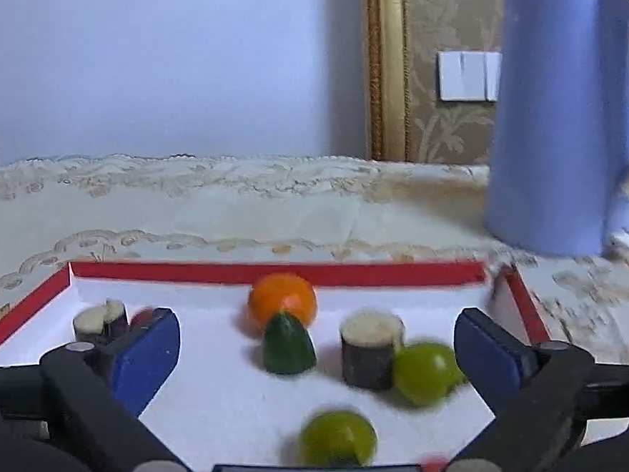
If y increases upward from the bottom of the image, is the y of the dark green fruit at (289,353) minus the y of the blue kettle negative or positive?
Negative
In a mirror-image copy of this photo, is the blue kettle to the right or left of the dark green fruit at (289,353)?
Left
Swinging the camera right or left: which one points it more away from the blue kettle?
Left
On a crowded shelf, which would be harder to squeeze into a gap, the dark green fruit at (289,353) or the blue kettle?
The blue kettle
